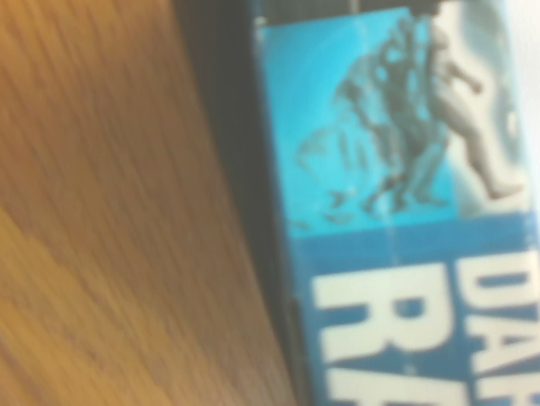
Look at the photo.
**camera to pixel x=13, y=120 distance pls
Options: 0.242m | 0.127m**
0.127m

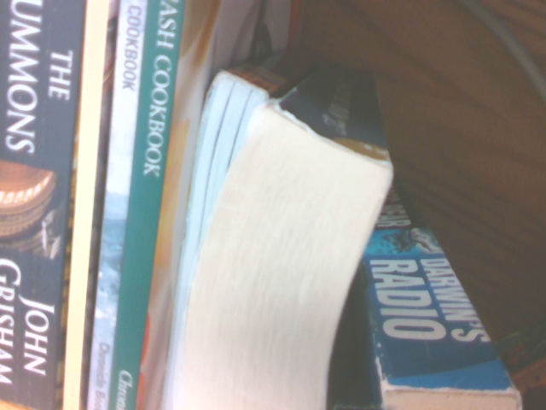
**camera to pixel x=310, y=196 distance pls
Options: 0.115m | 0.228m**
0.115m

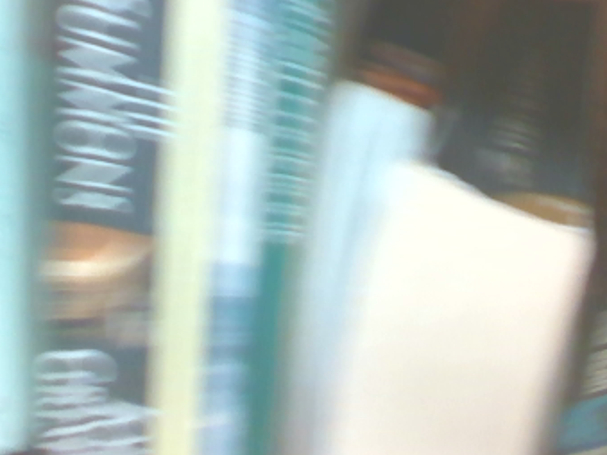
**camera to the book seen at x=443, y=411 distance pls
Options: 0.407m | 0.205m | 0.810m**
0.205m

